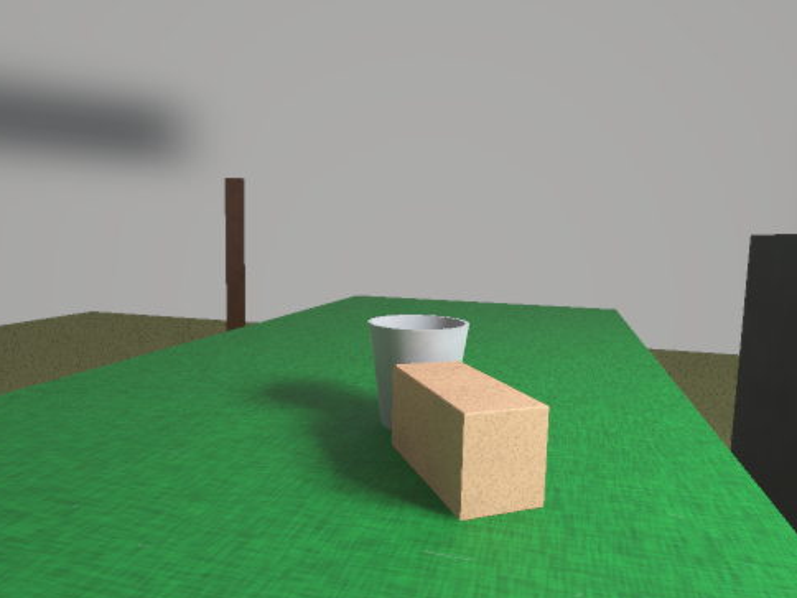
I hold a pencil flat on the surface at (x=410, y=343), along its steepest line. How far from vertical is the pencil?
About 8 deg.
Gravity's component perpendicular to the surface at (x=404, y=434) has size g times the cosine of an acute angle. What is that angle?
About 90 deg.
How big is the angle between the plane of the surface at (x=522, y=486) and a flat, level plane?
About 90 deg.
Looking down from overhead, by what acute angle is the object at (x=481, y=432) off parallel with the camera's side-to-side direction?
About 71 deg.
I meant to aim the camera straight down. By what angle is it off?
About 84 deg.
